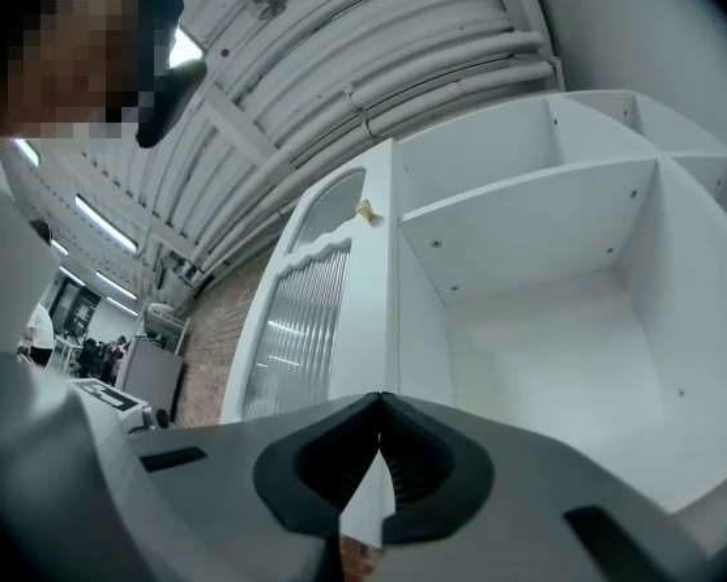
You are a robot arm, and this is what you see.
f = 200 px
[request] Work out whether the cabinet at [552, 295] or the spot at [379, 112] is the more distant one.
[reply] the spot at [379, 112]
